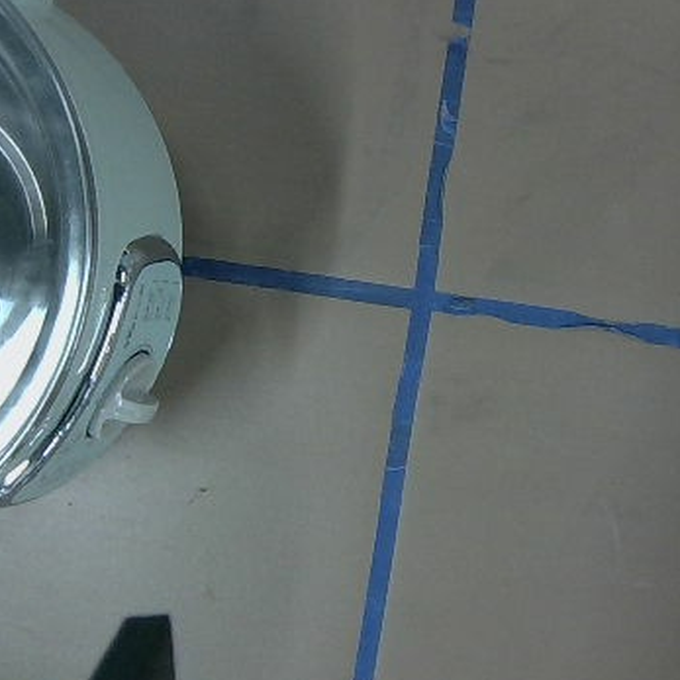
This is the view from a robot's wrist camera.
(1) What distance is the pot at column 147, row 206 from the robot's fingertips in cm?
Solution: 25.2 cm
